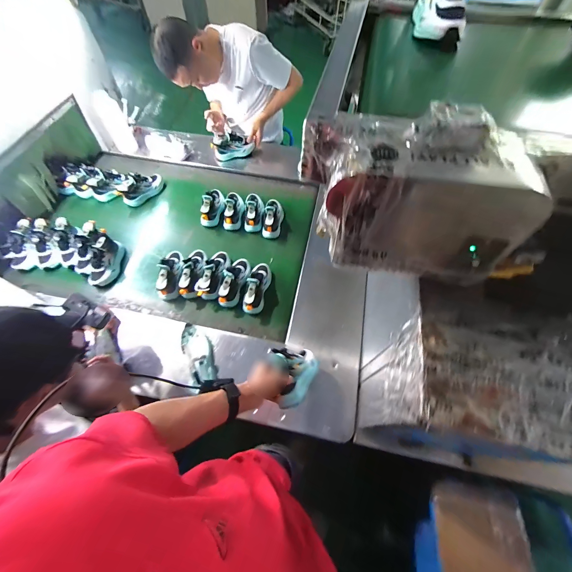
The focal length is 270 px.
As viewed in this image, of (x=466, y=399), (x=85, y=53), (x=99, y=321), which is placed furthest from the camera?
(x=85, y=53)

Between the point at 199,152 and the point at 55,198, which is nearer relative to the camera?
the point at 55,198

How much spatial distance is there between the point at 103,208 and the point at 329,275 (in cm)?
102.2

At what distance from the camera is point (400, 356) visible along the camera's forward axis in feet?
1.725

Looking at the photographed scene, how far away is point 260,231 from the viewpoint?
43.67 inches

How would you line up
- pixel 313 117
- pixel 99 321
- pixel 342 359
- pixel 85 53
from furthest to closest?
pixel 85 53, pixel 342 359, pixel 99 321, pixel 313 117

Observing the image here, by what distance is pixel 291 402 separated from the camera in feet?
1.999

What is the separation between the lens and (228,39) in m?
1.076

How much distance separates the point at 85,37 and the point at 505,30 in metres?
1.501

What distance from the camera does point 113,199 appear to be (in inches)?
46.03

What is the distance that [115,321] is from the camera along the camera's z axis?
0.728 m

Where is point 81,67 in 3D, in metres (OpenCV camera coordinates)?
(-0.814, -0.869, 1.065)

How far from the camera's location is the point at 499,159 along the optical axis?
13.03 inches

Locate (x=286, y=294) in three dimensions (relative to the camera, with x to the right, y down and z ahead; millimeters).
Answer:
(3, 32, 971)

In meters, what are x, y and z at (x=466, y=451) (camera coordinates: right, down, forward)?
(0.479, 0.440, 0.713)

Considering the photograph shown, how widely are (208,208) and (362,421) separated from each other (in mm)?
918

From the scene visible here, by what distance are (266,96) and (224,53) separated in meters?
0.234

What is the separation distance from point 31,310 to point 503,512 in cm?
137.7

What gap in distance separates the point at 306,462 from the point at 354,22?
1.679m

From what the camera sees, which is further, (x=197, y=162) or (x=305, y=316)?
(x=197, y=162)

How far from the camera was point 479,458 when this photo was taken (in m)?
0.709

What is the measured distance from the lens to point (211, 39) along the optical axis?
1.037m

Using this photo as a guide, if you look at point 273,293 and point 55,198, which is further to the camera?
point 55,198
